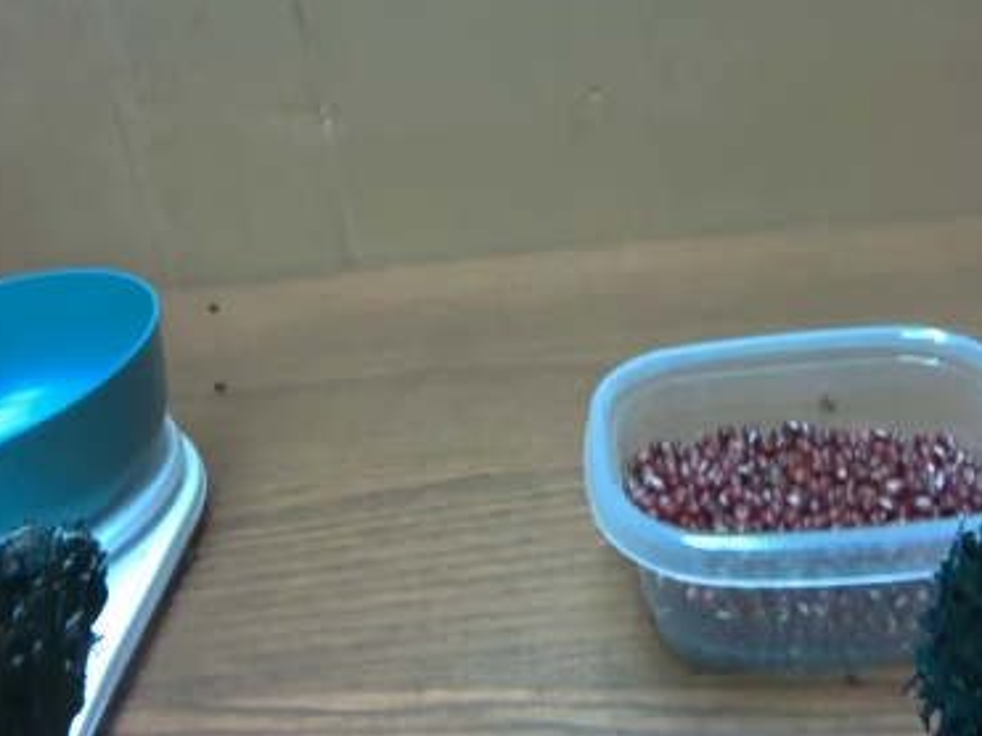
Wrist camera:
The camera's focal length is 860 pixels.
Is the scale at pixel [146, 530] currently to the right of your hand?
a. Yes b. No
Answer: b
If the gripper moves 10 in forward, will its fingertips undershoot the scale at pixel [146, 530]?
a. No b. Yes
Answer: a
